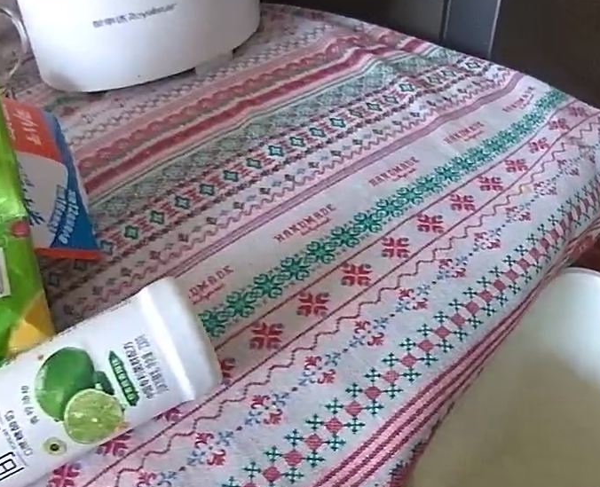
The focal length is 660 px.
the spot at (520, 231) camera depth = 288 mm
distance from camera to the spot at (356, 284) = 276 mm
depth of the spot at (594, 261) = 435 mm
